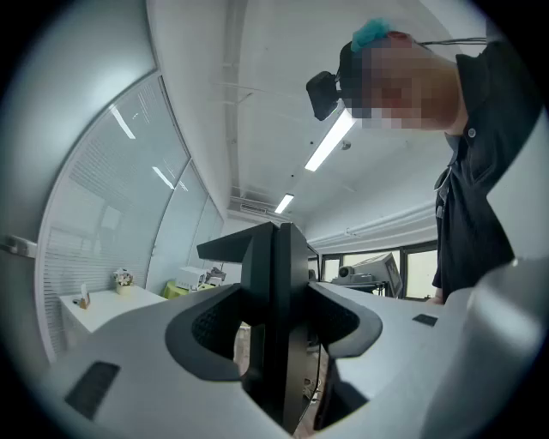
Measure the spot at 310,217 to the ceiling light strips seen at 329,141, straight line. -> ~3.22 m
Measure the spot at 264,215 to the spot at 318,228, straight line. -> ~1.86 m
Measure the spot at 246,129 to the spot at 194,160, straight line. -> ~1.14 m
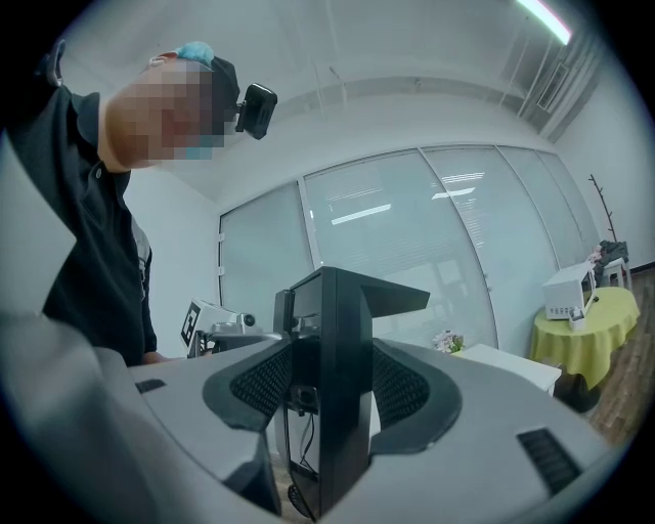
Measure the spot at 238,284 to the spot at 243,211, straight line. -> ~0.67 m
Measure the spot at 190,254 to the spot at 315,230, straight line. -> ~1.01 m
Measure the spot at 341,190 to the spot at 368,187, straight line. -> ~0.22 m
